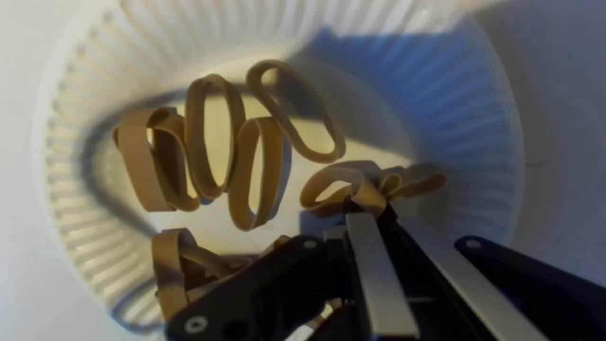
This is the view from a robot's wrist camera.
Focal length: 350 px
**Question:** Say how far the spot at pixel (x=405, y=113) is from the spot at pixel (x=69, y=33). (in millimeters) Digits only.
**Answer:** 152

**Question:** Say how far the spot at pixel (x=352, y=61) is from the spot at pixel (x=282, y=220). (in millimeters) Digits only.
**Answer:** 86

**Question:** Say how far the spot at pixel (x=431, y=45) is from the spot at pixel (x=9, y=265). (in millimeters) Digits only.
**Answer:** 253

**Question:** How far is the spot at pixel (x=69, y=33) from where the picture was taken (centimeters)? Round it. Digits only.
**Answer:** 15

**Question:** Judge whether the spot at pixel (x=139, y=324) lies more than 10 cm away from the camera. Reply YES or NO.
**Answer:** YES

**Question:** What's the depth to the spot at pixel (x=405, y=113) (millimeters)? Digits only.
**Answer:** 162

